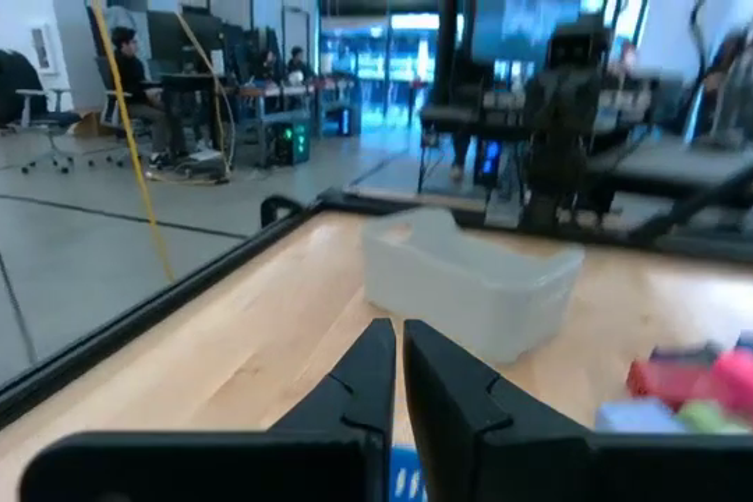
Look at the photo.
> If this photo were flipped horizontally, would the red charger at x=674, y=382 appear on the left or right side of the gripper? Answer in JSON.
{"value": "left"}
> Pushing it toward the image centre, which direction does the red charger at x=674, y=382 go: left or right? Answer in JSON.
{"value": "left"}
